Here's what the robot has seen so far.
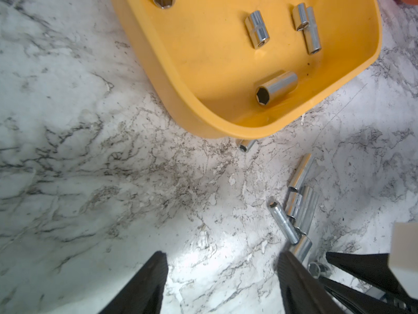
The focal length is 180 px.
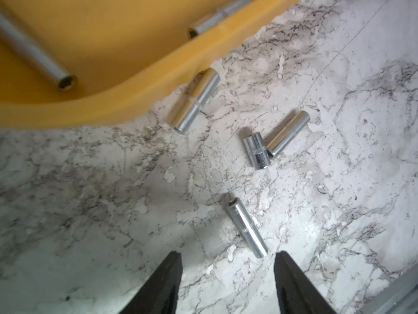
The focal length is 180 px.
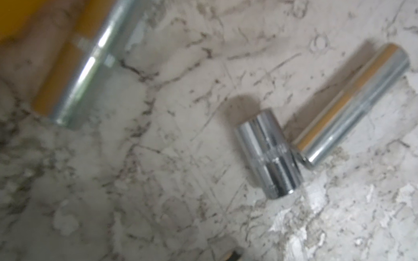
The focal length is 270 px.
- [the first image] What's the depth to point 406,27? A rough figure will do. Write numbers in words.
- Three hundred fifty-four millimetres
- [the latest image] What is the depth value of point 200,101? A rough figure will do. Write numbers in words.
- Eighty-five millimetres
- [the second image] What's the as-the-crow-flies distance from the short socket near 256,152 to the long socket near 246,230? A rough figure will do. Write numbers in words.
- Fifty-three millimetres
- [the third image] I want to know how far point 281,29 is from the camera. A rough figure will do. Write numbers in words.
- Eighty-five millimetres
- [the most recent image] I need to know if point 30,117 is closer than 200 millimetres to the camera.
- Yes
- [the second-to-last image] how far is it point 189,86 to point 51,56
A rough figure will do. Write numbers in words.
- Seventy-three millimetres
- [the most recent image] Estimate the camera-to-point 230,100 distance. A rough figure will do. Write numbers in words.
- Eighty-five millimetres
